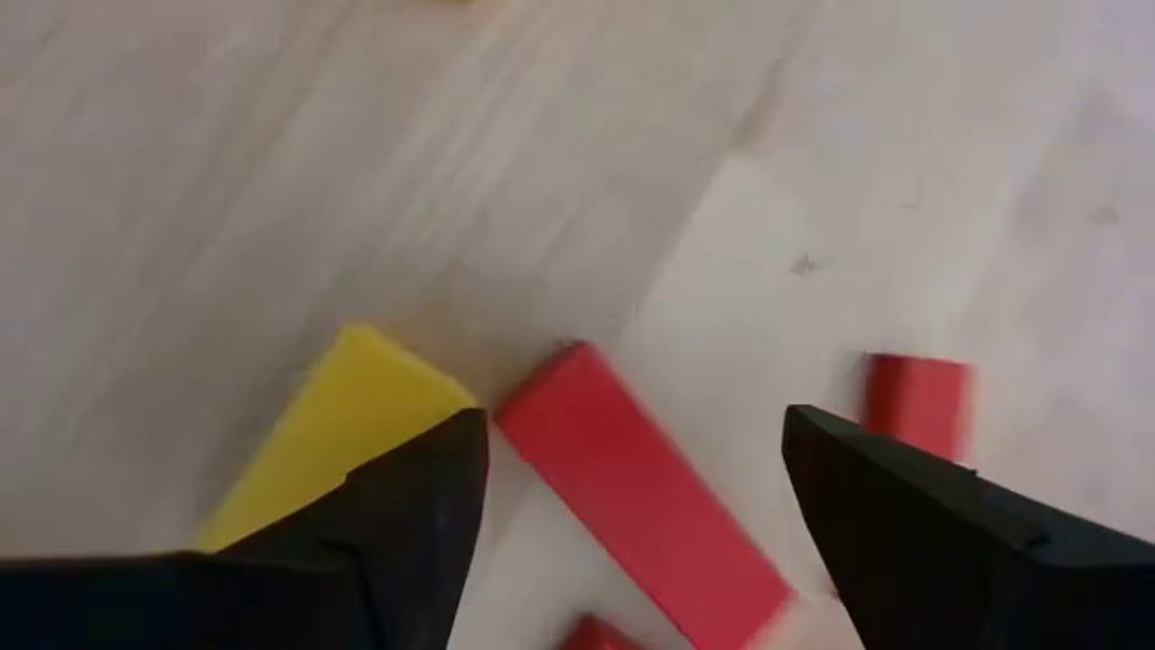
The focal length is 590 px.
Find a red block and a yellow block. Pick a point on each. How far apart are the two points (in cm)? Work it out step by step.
Red block: pixel (596, 445), depth ≈ 13.9 cm
Yellow block: pixel (379, 396), depth ≈ 11.0 cm
Offset across the image ≈ 4.4 cm
Depth offset = 13.9 - 11.0 = 2.9 cm
Straight-line distance = √(offset across the image² + depth offset²) = √(4.4² + 2.9²) = 5.3 cm
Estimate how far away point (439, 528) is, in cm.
7.9
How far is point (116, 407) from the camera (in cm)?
12.4
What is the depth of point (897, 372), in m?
0.16
